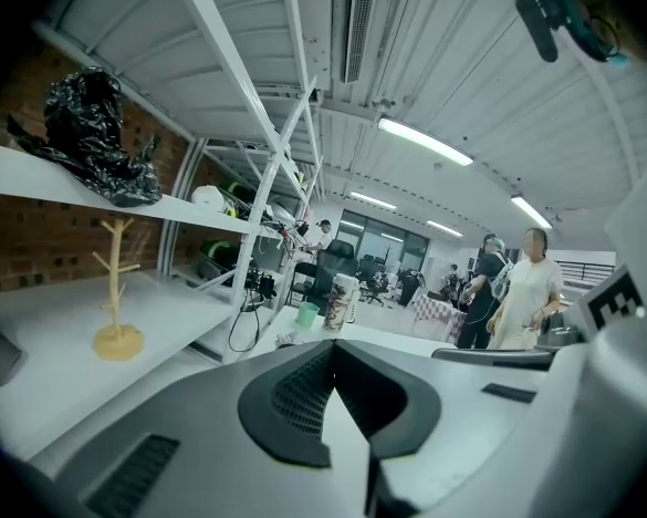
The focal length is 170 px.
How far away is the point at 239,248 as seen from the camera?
1.147 meters

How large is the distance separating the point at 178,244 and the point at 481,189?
446.2 centimetres

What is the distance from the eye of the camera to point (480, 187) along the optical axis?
7.492 feet

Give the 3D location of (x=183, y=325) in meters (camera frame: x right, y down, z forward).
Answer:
(-0.532, 0.251, 0.506)

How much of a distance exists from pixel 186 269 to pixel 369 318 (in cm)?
300.0

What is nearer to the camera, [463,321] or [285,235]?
[285,235]

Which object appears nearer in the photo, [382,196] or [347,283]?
[347,283]

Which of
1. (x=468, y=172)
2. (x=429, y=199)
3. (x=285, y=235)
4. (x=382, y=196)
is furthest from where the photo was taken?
(x=382, y=196)

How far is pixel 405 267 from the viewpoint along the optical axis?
472.3 centimetres

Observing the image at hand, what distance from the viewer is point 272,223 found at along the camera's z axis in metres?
1.053

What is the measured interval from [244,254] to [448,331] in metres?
2.135

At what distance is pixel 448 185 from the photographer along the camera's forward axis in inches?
107.99

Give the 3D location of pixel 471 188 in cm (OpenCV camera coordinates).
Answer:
(287.9, -138.5, 245.0)

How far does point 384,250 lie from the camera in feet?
15.713

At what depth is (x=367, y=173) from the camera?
3.518 m

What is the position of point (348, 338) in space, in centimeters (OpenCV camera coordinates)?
(8.3, 26.4, 52.1)

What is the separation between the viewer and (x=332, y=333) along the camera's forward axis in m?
0.524

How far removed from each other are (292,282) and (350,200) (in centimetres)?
360.9

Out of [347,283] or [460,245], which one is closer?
[347,283]

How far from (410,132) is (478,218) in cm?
374.7

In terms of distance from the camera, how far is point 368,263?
486.3 centimetres

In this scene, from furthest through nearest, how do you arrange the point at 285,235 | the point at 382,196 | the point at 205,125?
the point at 382,196 > the point at 285,235 > the point at 205,125

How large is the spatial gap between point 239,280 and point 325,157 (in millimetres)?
3517
